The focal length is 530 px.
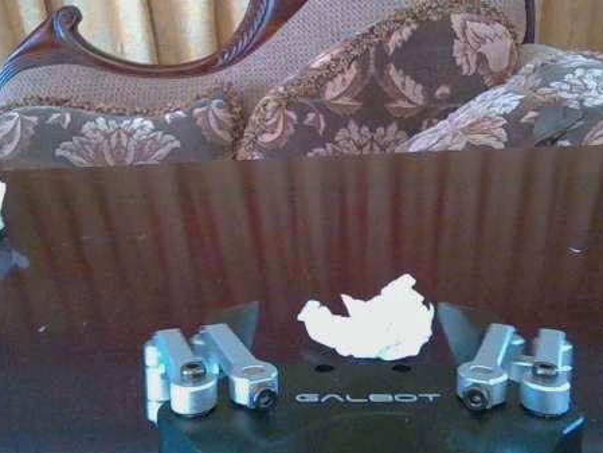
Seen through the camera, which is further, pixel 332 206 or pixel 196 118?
pixel 196 118

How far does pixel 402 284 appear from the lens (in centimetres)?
24.2

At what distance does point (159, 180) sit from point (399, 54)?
0.998m

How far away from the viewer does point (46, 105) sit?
1.420 meters

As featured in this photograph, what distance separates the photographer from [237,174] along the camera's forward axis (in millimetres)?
421

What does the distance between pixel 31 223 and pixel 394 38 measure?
3.575 ft

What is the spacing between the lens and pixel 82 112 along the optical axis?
1427 millimetres

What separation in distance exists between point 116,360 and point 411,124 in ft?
3.793

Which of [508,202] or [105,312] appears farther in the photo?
[508,202]

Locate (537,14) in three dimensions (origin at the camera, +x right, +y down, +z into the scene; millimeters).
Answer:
(907, -815, 1927)

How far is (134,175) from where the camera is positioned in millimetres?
431

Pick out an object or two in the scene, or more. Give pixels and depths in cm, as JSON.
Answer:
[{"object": "crumpled white scrap", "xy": [367, 321], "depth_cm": 22.8}]

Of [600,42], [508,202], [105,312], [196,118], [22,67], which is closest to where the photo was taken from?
[105,312]

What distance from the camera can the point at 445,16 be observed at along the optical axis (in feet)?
4.069

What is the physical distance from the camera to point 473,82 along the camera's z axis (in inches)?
49.30

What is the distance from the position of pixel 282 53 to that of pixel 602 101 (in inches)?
34.59

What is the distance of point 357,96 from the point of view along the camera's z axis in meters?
1.302

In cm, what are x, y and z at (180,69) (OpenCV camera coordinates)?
(-36.4, -47.6, 157.7)
